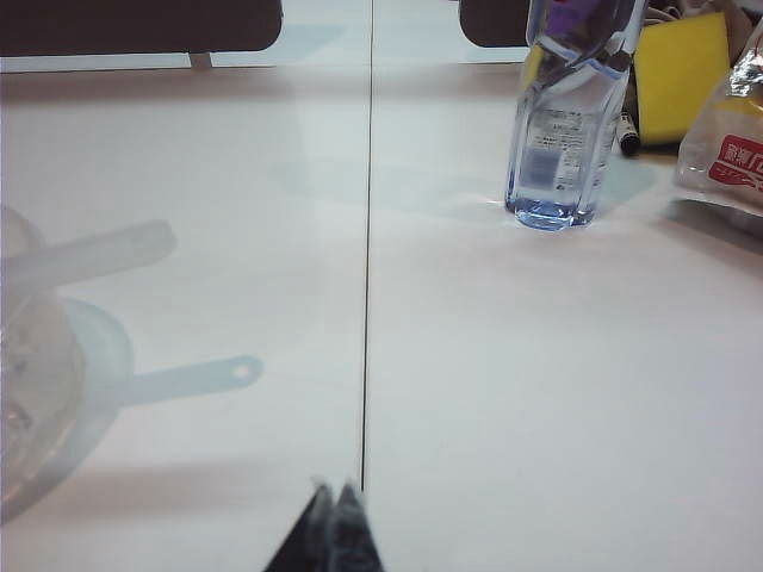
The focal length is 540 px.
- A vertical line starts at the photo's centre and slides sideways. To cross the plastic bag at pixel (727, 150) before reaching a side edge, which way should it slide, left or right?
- right
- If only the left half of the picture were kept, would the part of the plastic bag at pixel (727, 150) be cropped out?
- yes
